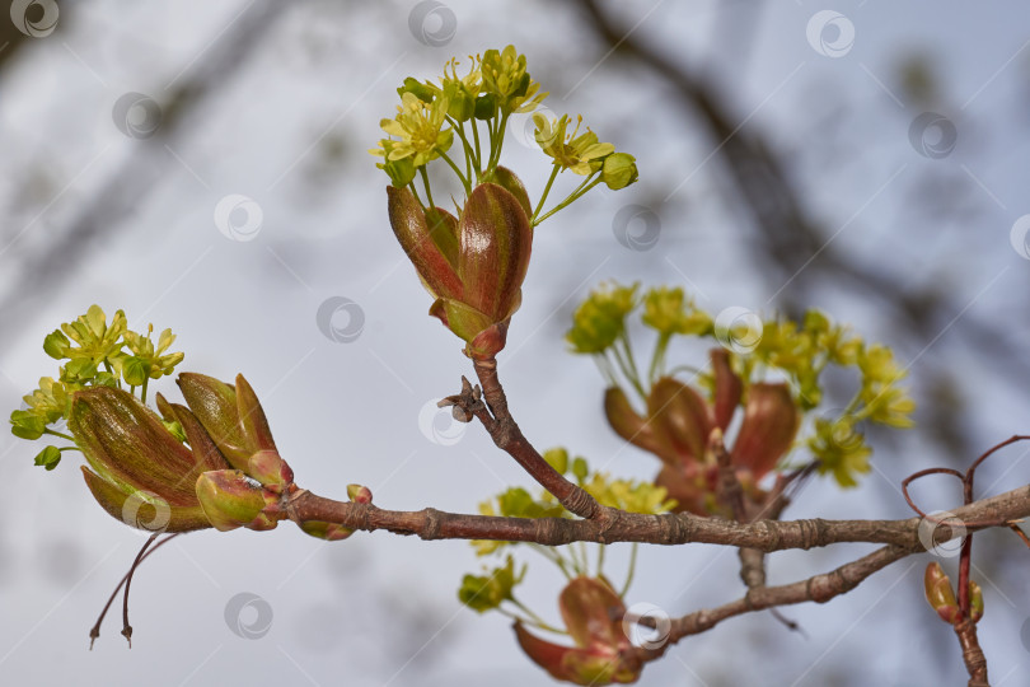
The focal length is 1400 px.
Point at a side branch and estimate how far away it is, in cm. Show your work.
Pixel: (785, 594)
Edge pixels: (640, 653), (909, 551)
Span in pixels = √((909 − 640)² + (653 − 551)²) = 288 px
Real span ≈ 4.7 cm
Distance from the camera = focal length × real span / span in pixels = 1400 × 4.7 / 288 = 22.8 cm
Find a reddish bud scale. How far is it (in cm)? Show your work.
Pixel: (469, 257)
Edge pixels: (469, 195), (492, 355)
Span in pixels = √((492 − 469)² + (355 − 195)²) = 162 px
Real span ≈ 2.2 cm
Distance from the camera = focal length × real span / span in pixels = 1400 × 2.2 / 162 = 19.0 cm
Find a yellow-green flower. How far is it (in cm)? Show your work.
Pixel: (88, 337)
Edge pixels: (43, 349), (127, 325)
Span in pixels = √((127 − 43)² + (349 − 325)²) = 87 px
Real span ≈ 1.2 cm
Distance from the camera = focal length × real span / span in pixels = 1400 × 1.2 / 87 = 19.3 cm
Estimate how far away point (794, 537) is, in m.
0.20
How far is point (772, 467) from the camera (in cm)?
28.6
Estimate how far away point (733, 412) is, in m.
0.29
